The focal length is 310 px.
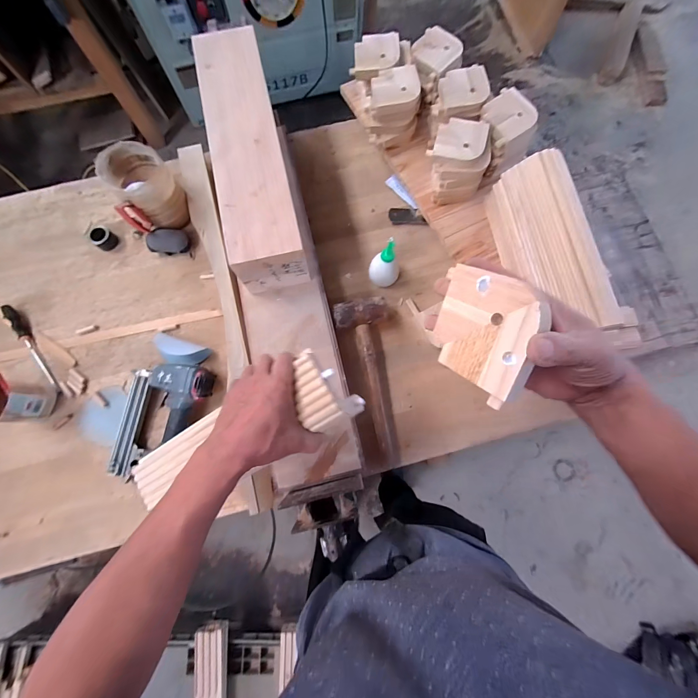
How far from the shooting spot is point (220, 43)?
588 mm

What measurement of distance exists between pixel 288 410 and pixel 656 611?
5.924 ft

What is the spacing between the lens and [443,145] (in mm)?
605

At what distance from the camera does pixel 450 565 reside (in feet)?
1.103

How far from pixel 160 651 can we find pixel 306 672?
5.30 inches

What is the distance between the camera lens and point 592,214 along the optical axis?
1.418 metres

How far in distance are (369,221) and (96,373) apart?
662mm

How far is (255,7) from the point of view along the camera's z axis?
119.9 cm

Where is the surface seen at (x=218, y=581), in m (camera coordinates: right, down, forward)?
(-0.505, 0.903, 1.196)

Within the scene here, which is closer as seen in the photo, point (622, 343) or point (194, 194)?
point (194, 194)

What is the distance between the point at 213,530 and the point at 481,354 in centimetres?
131.4

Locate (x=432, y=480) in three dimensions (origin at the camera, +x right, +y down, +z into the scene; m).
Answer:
(0.355, 0.564, 1.332)

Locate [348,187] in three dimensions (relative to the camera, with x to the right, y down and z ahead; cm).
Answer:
(-0.1, -37.4, 72.4)

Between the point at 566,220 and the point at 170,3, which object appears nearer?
the point at 566,220

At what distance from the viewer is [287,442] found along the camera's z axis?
0.358m

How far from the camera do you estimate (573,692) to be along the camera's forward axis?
185mm

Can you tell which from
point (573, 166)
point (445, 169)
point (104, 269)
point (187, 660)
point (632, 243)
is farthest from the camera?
point (573, 166)

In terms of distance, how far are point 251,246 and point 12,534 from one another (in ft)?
2.193

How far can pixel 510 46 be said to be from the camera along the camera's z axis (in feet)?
5.649

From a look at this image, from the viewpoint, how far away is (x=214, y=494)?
30.4cm

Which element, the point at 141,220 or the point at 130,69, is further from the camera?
the point at 130,69

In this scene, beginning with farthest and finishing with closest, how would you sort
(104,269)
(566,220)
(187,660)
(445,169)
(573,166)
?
1. (573,166)
2. (187,660)
3. (104,269)
4. (445,169)
5. (566,220)

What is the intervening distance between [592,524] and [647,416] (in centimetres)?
140.2
